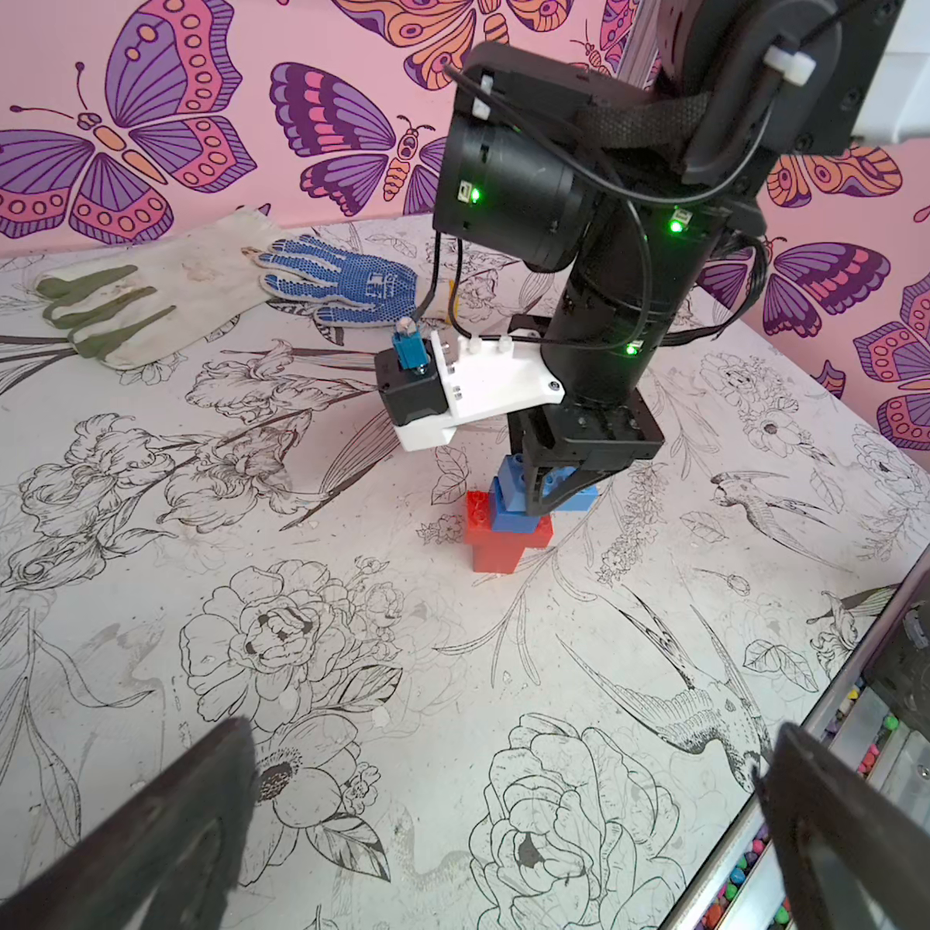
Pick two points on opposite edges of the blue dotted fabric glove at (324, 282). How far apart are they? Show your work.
Actual span ~ 16.7 cm
Edge pixels: (260, 263), (413, 310)
Span in the image = sqrt((413 - 260)**2 + (310 - 263)**2) = 160 px
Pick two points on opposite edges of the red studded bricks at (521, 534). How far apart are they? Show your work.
Actual span ~ 6.7 cm
Edge pixels: (464, 531), (552, 536)
Span in the image = sqrt((552 - 464)**2 + (536 - 531)**2) = 88 px
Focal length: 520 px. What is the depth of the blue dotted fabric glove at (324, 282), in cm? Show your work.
Depth = focal length * actual span / span in the image = 520 * 16.7 / 160 = 54.3 cm
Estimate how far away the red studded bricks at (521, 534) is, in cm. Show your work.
Depth = focal length * actual span / span in the image = 520 * 6.7 / 88 = 39.6 cm
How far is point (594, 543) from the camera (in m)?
0.457
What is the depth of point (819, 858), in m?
0.083
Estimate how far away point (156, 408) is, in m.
0.426
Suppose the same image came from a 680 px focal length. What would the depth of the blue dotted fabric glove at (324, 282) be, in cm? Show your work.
Depth = focal length * actual span / span in the image = 680 * 16.7 / 160 = 71.0 cm
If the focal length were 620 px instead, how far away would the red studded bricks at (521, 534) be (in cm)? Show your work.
Depth = focal length * actual span / span in the image = 620 * 6.7 / 88 = 47.2 cm
